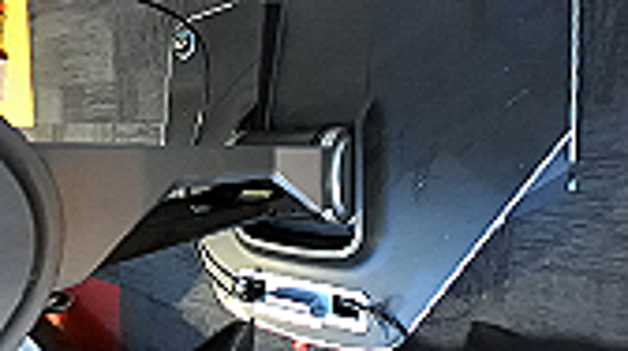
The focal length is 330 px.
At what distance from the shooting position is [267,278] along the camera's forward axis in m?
0.51

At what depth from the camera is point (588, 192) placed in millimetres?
567

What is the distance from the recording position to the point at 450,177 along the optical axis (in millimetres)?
401

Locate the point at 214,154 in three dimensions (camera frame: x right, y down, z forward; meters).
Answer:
(-0.069, -0.018, 0.249)

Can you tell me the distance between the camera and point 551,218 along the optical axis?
0.59 m

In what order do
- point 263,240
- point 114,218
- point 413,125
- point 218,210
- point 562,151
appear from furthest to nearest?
point 263,240 → point 413,125 → point 562,151 → point 218,210 → point 114,218

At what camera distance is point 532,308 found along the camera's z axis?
62.3 cm

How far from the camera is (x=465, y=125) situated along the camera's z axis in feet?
1.30

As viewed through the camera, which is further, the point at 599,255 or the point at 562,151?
the point at 599,255

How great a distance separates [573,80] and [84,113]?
1474mm

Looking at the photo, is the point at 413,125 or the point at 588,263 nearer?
the point at 413,125

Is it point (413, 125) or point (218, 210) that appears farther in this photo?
point (413, 125)

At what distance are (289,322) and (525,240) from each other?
47.3 cm

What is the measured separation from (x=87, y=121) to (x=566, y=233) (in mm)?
1504

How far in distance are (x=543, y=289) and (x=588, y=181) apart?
214 millimetres

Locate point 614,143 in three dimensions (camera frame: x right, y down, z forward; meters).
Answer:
(0.527, -0.059, 0.551)

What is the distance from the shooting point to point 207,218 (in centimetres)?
26.2

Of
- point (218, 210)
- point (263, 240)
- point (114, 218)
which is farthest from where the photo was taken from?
point (263, 240)

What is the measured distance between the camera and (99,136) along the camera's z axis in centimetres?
123.2

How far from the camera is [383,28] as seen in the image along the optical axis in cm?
45.3

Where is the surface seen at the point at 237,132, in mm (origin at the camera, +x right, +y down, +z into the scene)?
(-106, -72, 511)

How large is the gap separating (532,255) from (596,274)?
95 mm

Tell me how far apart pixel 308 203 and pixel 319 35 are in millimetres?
323
